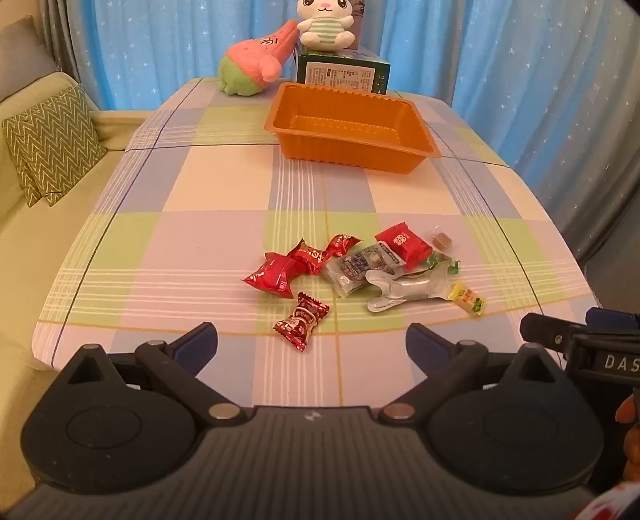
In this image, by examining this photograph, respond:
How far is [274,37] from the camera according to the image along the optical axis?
0.599 metres

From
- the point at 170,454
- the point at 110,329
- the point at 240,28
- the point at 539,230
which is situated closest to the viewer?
the point at 170,454

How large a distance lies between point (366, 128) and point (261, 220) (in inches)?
12.96

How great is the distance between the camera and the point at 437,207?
16.79 inches

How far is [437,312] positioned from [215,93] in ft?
2.271

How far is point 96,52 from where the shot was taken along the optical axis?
2.718 feet

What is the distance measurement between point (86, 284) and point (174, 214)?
5.88 inches

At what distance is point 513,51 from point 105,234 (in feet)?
3.800

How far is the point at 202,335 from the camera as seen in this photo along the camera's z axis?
119 millimetres

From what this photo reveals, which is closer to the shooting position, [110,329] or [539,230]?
[110,329]

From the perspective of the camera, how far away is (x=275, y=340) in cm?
27.0

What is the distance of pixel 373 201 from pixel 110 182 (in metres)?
0.419

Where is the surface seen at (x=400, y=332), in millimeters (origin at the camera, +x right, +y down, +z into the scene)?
(89, 80, 287)

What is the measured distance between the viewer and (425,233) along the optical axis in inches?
15.20

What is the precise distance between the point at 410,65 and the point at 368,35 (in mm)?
209

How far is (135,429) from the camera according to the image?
47 millimetres

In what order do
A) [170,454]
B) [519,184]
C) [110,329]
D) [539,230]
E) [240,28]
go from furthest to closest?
[240,28]
[519,184]
[539,230]
[110,329]
[170,454]

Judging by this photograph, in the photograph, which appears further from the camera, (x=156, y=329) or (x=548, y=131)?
(x=548, y=131)

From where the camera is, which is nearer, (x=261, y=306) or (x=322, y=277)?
(x=261, y=306)

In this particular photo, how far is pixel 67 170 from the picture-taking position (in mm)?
826

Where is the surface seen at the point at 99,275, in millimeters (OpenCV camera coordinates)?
(-253, 26, 288)

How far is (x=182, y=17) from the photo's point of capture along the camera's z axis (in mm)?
747

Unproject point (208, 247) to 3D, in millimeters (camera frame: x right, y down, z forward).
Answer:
(-121, -6, 334)
